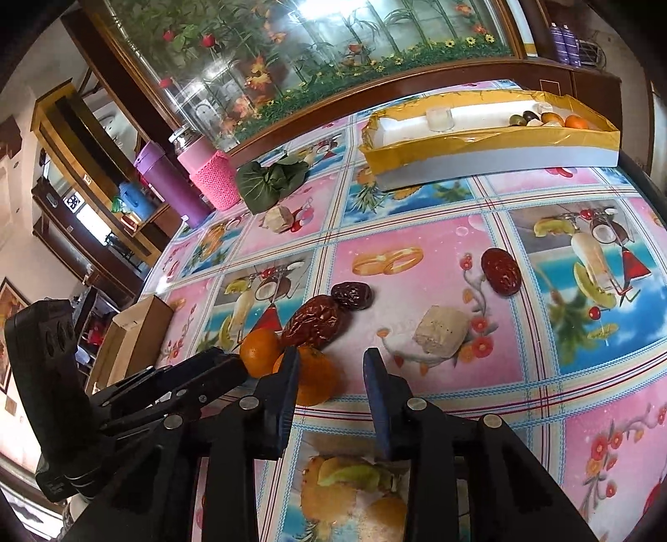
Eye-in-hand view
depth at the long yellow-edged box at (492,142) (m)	0.157
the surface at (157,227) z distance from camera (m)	1.848
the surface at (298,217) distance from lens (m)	0.286
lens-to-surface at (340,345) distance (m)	0.161
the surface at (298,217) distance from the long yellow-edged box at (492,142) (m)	0.220
